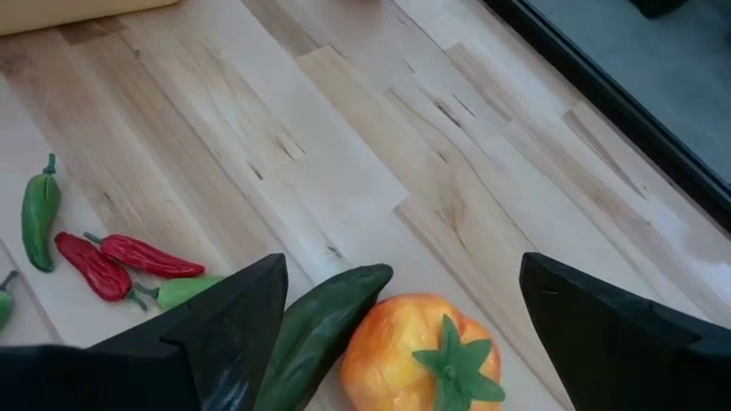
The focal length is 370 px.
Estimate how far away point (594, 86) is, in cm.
36.0
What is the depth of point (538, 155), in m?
0.32
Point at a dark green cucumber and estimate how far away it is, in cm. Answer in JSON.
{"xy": [321, 320], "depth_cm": 20.2}
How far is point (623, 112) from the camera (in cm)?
35.3
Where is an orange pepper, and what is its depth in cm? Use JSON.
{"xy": [390, 383], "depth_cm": 16.6}
